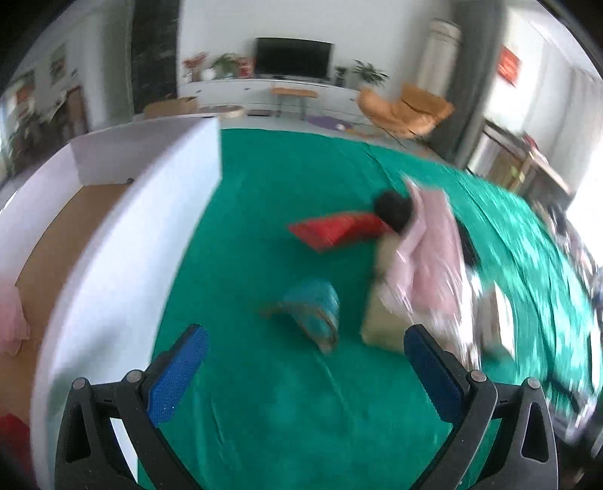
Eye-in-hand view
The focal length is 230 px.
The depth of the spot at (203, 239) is 22.9 cm.
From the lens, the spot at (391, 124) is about 144.4 cm away.
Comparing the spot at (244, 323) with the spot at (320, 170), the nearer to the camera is the spot at (244, 323).
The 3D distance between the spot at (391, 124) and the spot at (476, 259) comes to 164.4 cm.
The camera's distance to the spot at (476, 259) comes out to 22.2 cm.
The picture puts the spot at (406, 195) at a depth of 34.9 cm.
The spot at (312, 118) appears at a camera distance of 215.8 cm.
